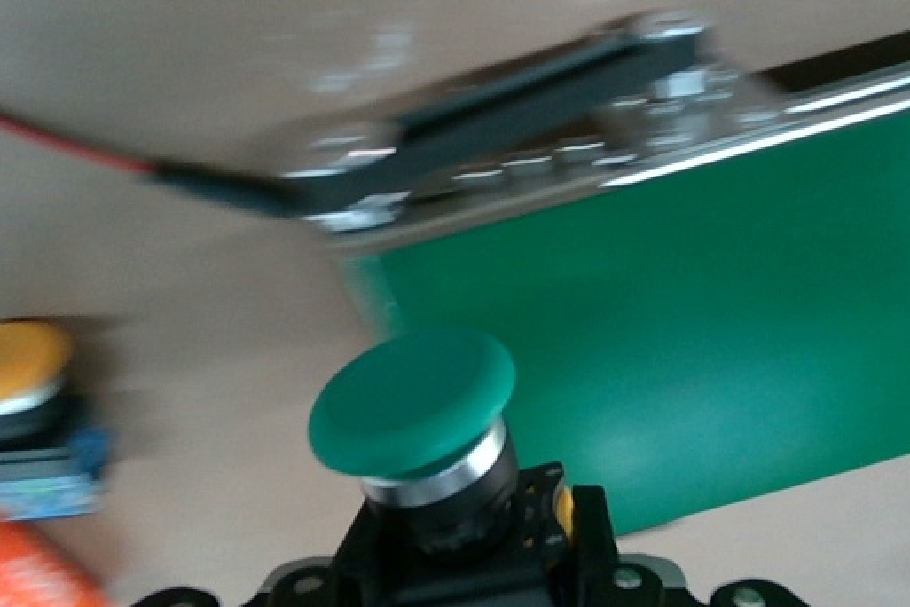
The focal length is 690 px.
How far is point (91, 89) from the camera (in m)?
0.218
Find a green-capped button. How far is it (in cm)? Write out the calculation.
Location: (424, 393)
Endpoints: (325, 463), (498, 341)
Size in the image = √((498 − 325)² + (463 − 341)²) = 212 px
Actual size ≈ 3.8 cm
Depth = focal length × actual size / size in the image = 690 × 3.8 / 212 = 12.4 cm
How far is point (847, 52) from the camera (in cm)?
24.9
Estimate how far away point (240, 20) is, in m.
0.214
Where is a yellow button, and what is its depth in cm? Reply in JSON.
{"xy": [6, 361], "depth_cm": 24.3}
